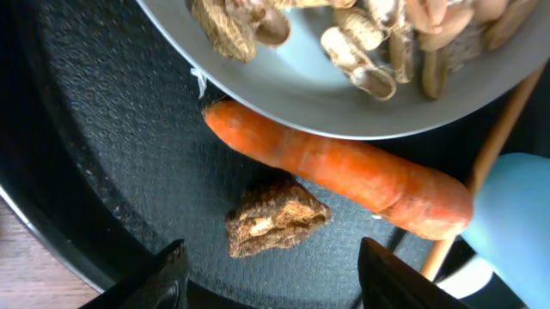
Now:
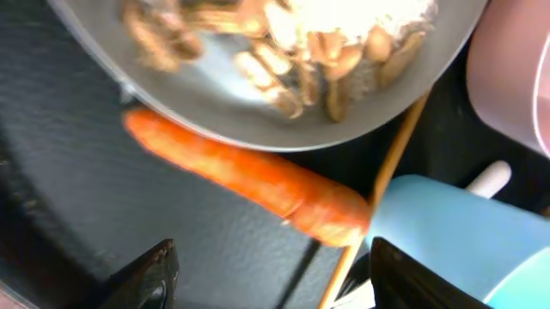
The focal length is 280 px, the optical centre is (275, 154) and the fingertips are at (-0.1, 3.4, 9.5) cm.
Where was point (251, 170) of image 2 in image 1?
[343, 164]
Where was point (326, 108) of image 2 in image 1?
[421, 84]
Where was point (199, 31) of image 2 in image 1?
[281, 8]
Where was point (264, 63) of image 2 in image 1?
[352, 38]
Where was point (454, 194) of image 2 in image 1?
out of view
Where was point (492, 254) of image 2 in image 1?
out of view
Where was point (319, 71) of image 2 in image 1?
[413, 41]
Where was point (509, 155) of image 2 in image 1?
out of view
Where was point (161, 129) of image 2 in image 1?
[244, 126]
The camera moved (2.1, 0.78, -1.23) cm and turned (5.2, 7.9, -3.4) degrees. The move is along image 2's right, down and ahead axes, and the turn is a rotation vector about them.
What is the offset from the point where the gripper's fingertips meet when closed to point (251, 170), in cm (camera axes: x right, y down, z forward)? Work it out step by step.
Match in image 1: (343, 164)
Lens distortion: small
Corrected for the turn = (343, 164) rotated by (-5.2, -7.9, 3.4) degrees = (302, 192)
Shift in x = 302 - 251 = 51 px
Pixels from centre = 302 - 275 = 27 px
Depth = (focal length * move right - pixels from centre * move ahead) / shift = (280 * 2.1 - 27 * (-1.23)) / 51 = (588 - (-33.21)) / 51 = 621.21 / 51 = 12.2 cm
Right of the camera = (x - centre x) * depth / focal length = (251 - 275) * 12.2 / 280 = -1.0 cm
Down from the camera = (y - centre y) * depth / focal length = (170 - 154) * 12.2 / 280 = 0.7 cm
From the fingertips = (right, down, depth) - fingertips = (-1.0, 0.7, 12.2) - (-0.1, 3.4, 9.5) = (-0.9, -2.7, 2.7) cm
Between the fingers? no
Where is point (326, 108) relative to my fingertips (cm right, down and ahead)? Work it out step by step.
Match in image 1: (421, 84)
Lens distortion: small
Corrected for the turn = (421, 84) rotated by (-5.2, -7.9, 3.4) degrees = (376, 121)
Shift in x = 376 - 326 = 50 px
Pixels from centre = 376 - 275 = 101 px
Depth = (focal length * move right - pixels from centre * move ahead) / shift = (280 * 2.1 - 101 * (-1.23)) / 50 = (588 - (-124.23)) / 50 = 712.23 / 50 = 14.2 cm
Right of the camera = (x - centre x) * depth / focal length = (326 - 275) * 14.2 / 280 = 2.6 cm
Down from the camera = (y - centre y) * depth / focal length = (108 - 154) * 14.2 / 280 = -2.3 cm
From the fingertips = (right, down, depth) - fingertips = (2.6, -2.3, 14.2) - (-0.1, 3.4, 9.5) = (2.7, -5.7, 4.7) cm
Between the fingers? no
